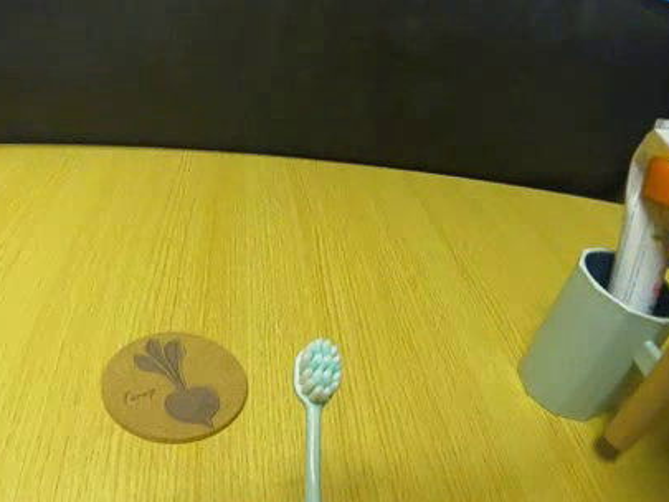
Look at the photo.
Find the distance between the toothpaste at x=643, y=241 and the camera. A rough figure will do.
24 centimetres

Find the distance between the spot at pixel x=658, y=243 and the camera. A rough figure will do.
24 centimetres

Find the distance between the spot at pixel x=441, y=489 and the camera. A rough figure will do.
23 centimetres

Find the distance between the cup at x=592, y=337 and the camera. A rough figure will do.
26 centimetres

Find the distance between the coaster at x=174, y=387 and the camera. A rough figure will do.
26 centimetres

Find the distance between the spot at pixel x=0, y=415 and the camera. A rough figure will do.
22 centimetres

